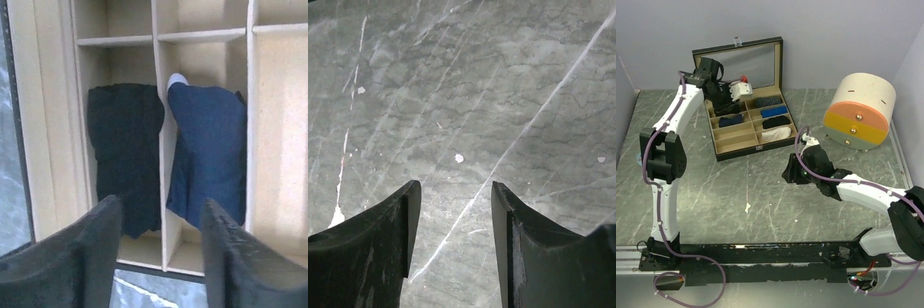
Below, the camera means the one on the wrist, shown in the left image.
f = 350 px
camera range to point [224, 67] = 25.1 centimeters
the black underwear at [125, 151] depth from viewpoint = 24.0 centimeters
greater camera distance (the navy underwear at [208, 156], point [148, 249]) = point [148, 249]
